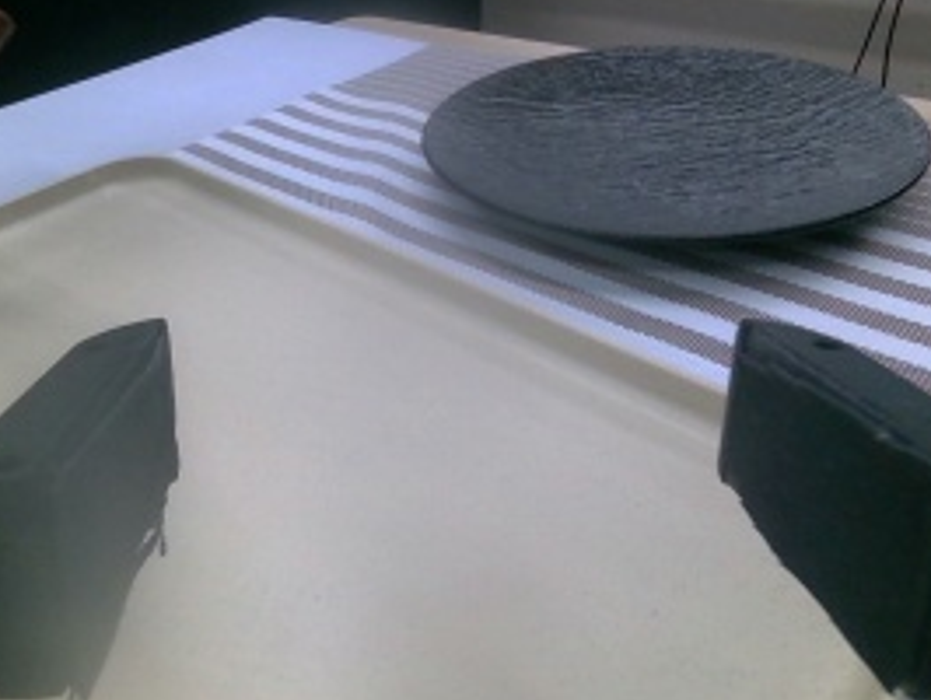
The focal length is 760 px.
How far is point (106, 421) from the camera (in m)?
0.075
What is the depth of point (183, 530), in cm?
20.0
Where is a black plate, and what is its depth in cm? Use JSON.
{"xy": [663, 145], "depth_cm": 34.9}
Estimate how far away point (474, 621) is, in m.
0.169
